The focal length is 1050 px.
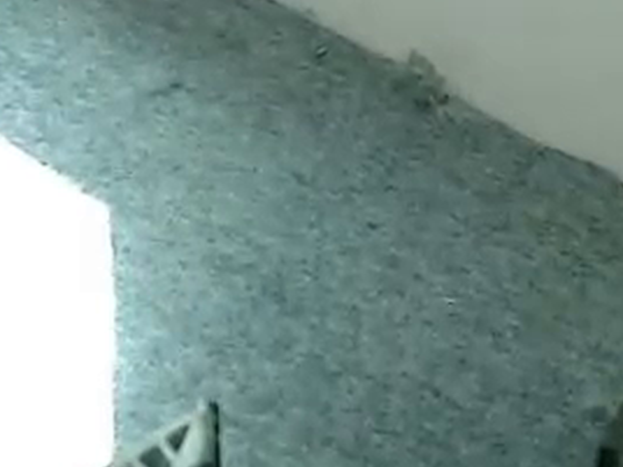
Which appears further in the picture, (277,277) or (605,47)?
(605,47)

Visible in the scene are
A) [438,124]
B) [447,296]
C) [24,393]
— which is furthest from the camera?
[438,124]

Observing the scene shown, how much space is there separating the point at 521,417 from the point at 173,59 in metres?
0.24

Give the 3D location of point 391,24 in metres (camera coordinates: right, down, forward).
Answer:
(0.042, -0.108, 0.545)

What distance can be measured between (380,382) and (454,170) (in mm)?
152

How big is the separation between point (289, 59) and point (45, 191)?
0.17 metres

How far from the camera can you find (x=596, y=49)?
0.49 metres

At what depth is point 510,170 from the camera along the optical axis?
19.51 inches

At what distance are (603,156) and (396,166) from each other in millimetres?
113

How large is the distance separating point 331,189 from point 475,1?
0.451ft

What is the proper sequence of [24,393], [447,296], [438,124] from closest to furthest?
[24,393]
[447,296]
[438,124]

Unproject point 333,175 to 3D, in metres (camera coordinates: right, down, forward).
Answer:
(0.010, -0.025, 0.455)

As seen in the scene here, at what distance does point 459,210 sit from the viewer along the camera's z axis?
0.46 m

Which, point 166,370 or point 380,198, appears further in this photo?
point 380,198

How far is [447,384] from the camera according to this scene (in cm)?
37.0

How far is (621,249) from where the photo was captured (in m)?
0.47

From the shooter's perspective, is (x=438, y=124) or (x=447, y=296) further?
(x=438, y=124)

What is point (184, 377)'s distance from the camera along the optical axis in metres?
0.34

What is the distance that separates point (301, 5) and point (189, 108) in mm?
131

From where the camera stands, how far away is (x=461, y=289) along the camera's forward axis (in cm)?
41.5

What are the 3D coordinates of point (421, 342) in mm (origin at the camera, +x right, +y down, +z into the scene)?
(41, 40, 383)

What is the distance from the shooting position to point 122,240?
386 millimetres

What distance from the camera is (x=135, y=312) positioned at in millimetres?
359
